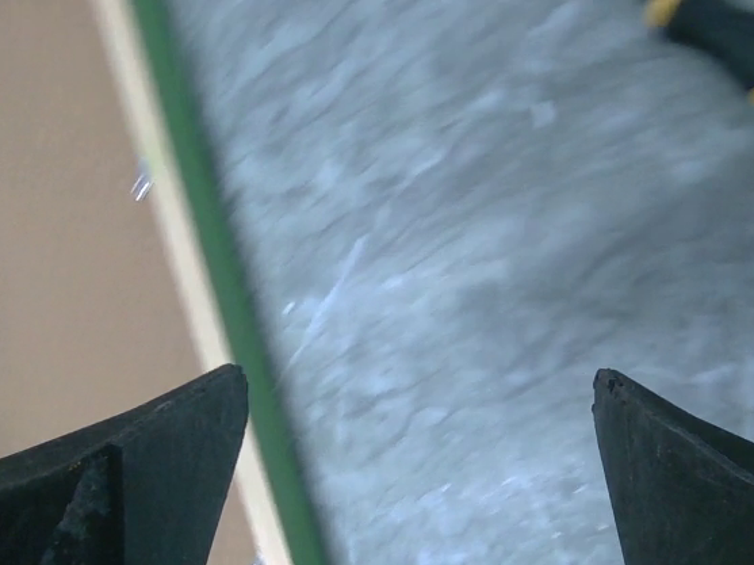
- How far forward, along the gripper's axis, is the brown backing board at pixel [22, 328] from the tips of the jaws (cm)? Reply in plain English.
- 9.7 centimetres in the pointing direction.
- lateral offset of the brown backing board at pixel [22, 328] from the gripper fingers (cm)? Reply in plain English.
- About 20.5 centimetres left, I think.
